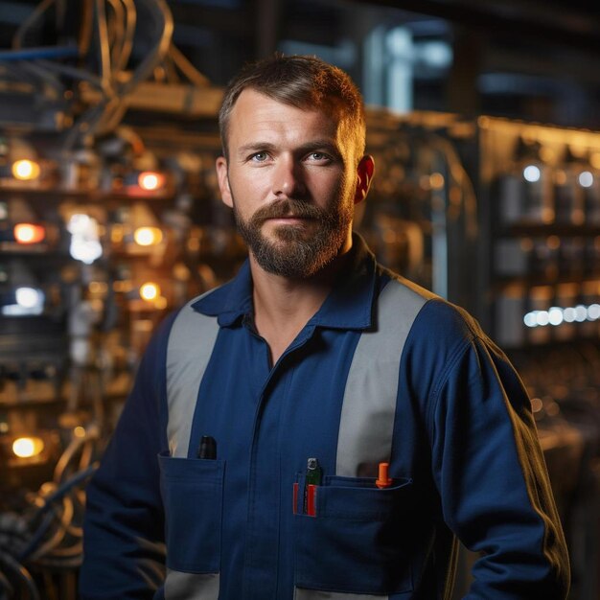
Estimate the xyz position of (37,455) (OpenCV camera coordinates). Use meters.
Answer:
(-0.65, 0.38, 2.08)

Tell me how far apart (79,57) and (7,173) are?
13.1 inches

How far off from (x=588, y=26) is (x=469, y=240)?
1.64 metres

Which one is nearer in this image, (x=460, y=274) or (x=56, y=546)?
(x=56, y=546)

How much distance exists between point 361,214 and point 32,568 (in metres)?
1.44

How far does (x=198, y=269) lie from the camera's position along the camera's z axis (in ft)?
7.88

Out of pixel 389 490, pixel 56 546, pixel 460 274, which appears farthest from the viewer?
pixel 460 274

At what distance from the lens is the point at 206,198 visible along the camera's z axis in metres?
2.44

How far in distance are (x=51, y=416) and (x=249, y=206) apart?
3.64 feet

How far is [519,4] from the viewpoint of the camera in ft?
14.7

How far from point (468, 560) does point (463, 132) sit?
1476 mm

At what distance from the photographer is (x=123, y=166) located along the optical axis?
2.22 meters

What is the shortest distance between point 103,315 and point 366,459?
111 cm

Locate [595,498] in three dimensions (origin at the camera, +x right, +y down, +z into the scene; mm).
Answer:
(1126, 758, 3213)

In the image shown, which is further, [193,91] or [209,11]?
[209,11]

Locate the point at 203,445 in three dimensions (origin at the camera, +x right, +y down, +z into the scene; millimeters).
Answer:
(-157, 236, 1373)

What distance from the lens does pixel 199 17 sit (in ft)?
16.2

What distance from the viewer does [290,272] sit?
1.33 meters

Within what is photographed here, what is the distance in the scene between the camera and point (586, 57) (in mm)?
6941

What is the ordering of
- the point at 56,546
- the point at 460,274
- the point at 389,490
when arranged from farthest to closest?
the point at 460,274, the point at 56,546, the point at 389,490

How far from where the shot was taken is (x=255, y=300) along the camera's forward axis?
147cm

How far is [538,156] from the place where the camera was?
3191 mm

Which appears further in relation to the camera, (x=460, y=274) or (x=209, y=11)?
(x=209, y=11)
